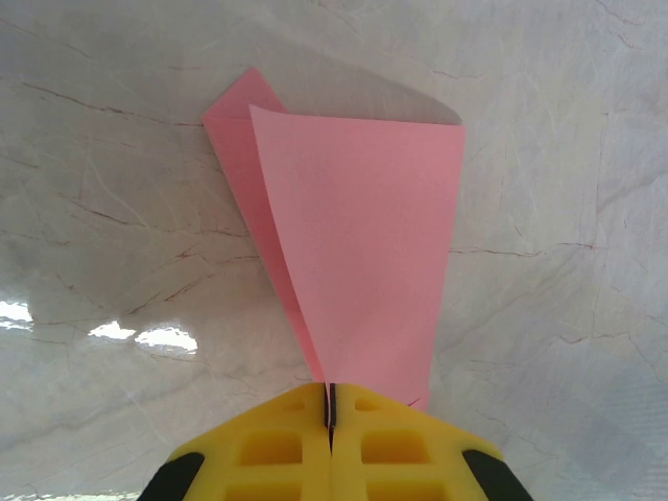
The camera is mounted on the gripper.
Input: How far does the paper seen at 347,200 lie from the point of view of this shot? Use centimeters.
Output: 11.7 cm
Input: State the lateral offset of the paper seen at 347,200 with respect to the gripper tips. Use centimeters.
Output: 0.5 cm to the right
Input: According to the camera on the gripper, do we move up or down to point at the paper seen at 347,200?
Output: Up
